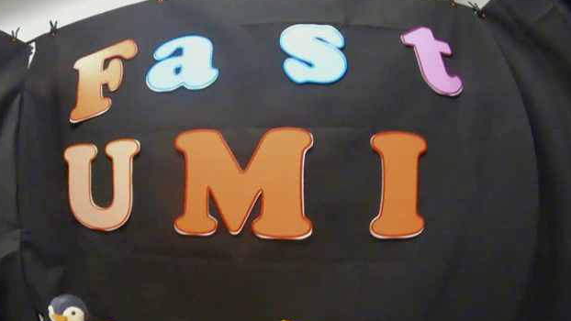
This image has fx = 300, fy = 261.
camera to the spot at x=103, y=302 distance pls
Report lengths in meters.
0.730 meters.
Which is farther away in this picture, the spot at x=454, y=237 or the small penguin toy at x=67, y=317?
The spot at x=454, y=237.
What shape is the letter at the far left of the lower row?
It is a rounded U shape, open at the top with small flared ends.
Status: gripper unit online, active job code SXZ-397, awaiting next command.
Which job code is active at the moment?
The active job code is SXZ-397.
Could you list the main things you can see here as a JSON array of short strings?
["black fabric backdrop", "colourful cut-out letters", "penguin figure", "clips"]
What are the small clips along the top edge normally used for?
Holding things in place
